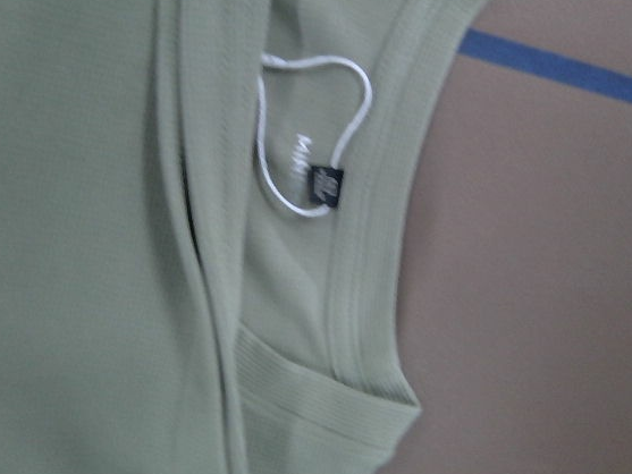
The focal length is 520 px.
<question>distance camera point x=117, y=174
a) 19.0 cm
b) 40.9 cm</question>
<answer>a)</answer>
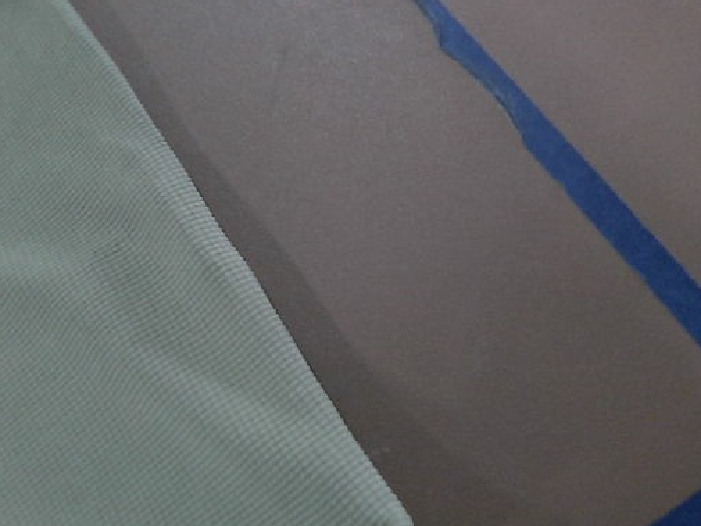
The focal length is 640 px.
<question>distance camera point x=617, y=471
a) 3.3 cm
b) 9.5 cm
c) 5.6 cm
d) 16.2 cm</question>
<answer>d)</answer>
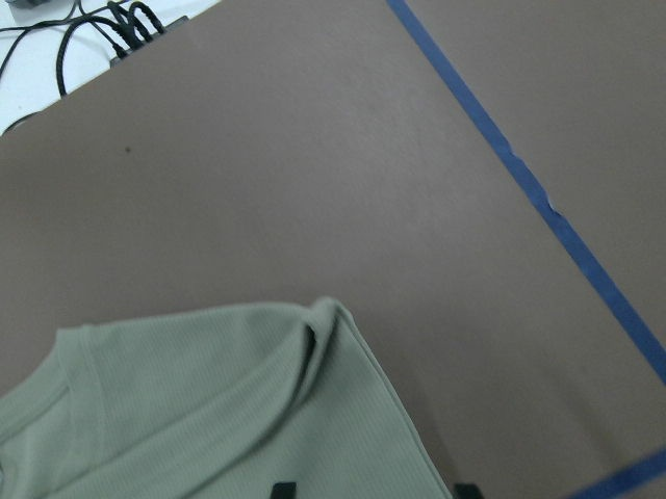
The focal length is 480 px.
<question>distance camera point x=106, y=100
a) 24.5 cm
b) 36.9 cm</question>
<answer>b)</answer>
